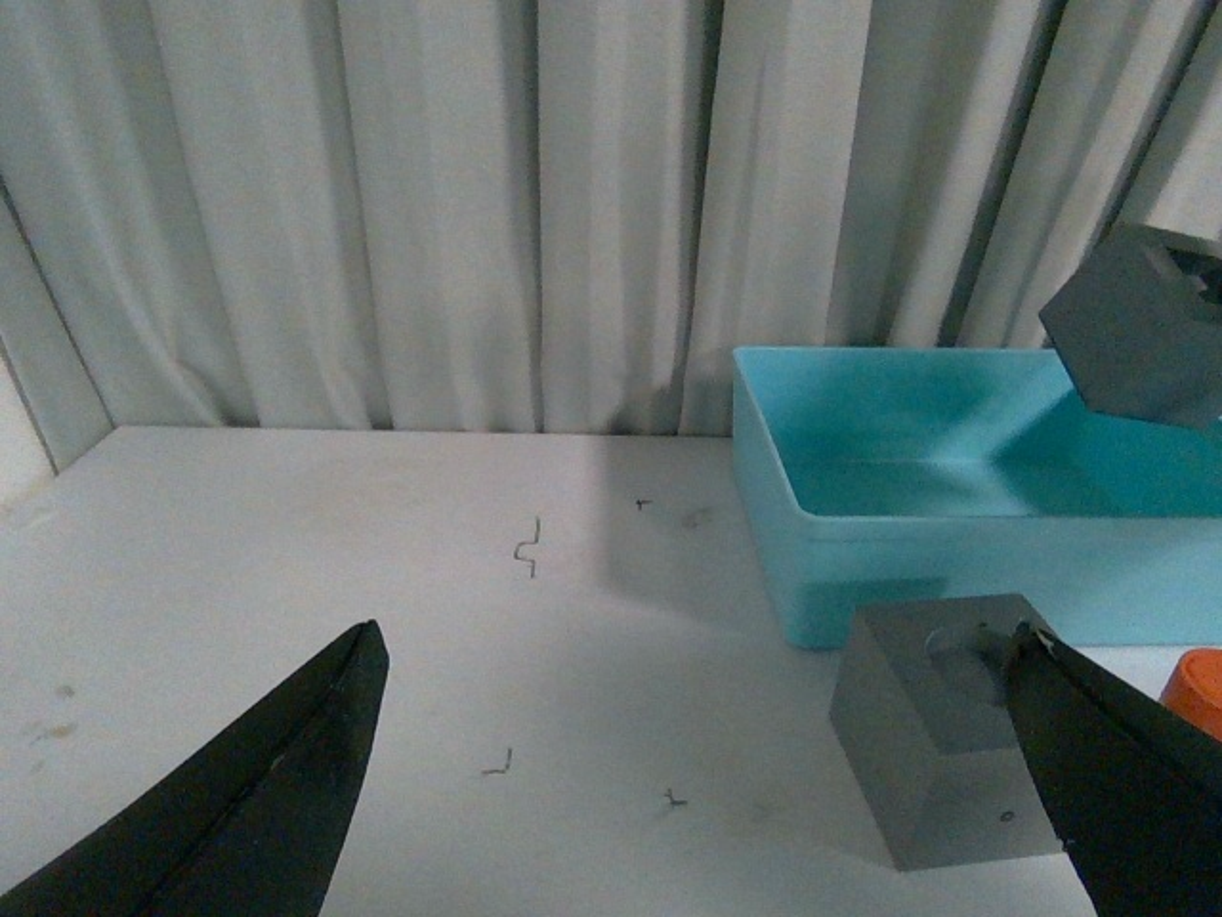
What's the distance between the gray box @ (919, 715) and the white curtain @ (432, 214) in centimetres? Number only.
45.0
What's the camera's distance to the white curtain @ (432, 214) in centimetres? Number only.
54.9
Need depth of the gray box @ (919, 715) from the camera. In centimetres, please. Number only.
31.4
